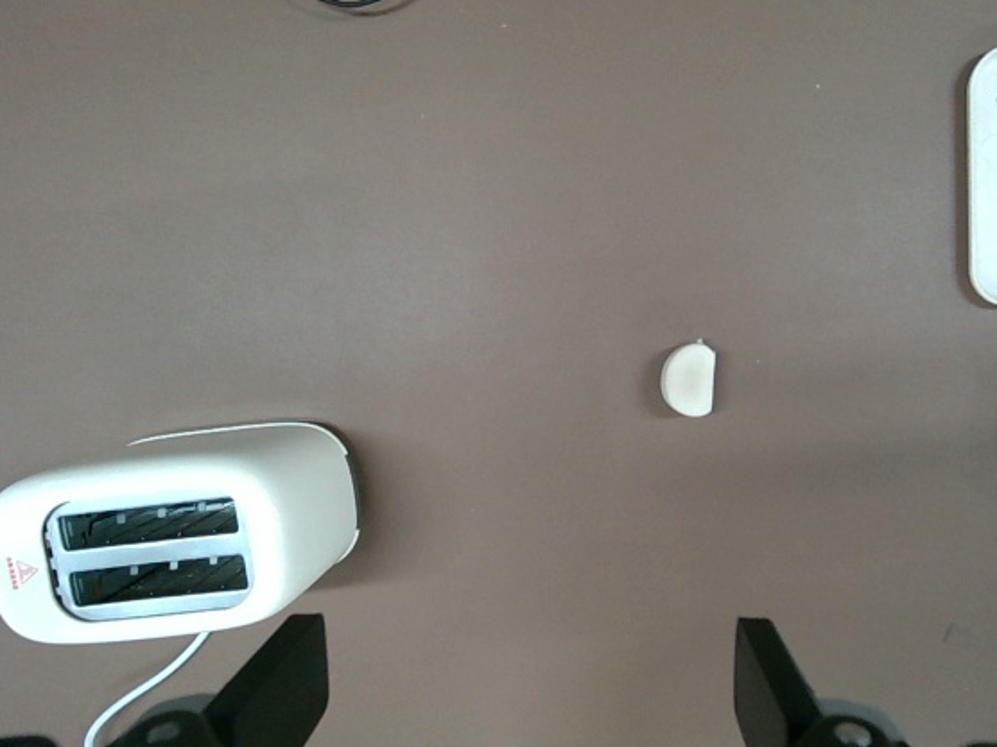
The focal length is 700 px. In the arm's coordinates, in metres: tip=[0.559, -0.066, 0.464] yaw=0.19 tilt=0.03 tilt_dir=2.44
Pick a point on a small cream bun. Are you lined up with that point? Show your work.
Small cream bun: at (689, 380)
Spot straight below the gripper: (574, 433)
Gap right in the image ≈ 0.099 m
Gap up in the image ≈ 0.048 m
Image right, in the arm's axes = (cos(yaw), sin(yaw)) = (cos(0.19), sin(0.19)) = (0.982, 0.189)
Image up, in the arm's axes = (-sin(yaw), cos(yaw)) = (-0.189, 0.982)
Move = gap right × image right + gap up × image up = 0.099 × (0.982, 0.189) + 0.048 × (-0.189, 0.982) = (0.088, 0.066) m
Target = tip + move = (0.559, -0.066) + (0.088, 0.066) = (0.647, 0.000) m
Distance to move = √(0.088² + 0.066²) = 0.110 m
Lined up (within 0.02 m)? 0.110 ≥ 0.02, so no
